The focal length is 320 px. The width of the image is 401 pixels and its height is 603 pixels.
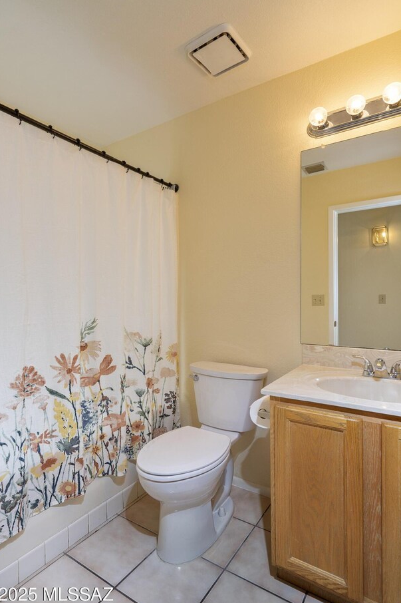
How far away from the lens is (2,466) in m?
1.21

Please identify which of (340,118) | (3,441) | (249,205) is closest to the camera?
(3,441)

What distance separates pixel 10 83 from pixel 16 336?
4.88 ft

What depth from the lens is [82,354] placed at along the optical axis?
152 cm

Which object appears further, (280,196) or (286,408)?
(280,196)

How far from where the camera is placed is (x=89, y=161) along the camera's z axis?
1.57 metres

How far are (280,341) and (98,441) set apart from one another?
1.09m

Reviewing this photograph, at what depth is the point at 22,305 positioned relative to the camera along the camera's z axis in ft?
4.20

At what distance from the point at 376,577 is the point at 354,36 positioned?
2211 millimetres

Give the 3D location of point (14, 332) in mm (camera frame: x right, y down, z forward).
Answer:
(-732, 122, 1258)

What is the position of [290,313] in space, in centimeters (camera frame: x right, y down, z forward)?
(49, 6, 178)

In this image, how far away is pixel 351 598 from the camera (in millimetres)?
1117

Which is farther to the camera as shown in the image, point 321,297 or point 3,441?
point 321,297

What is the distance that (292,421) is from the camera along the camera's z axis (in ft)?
3.99

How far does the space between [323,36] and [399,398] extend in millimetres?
1670

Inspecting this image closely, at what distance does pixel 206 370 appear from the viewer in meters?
1.80

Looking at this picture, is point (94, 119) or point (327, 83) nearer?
point (327, 83)

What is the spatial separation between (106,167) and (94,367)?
102 centimetres

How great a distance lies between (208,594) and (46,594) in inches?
25.2

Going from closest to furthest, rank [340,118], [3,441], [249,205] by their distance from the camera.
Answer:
1. [3,441]
2. [340,118]
3. [249,205]

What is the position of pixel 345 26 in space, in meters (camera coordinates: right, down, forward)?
(0.65, -1.24, 1.47)

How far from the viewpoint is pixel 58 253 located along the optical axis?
1.43 meters

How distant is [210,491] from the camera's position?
4.67 feet
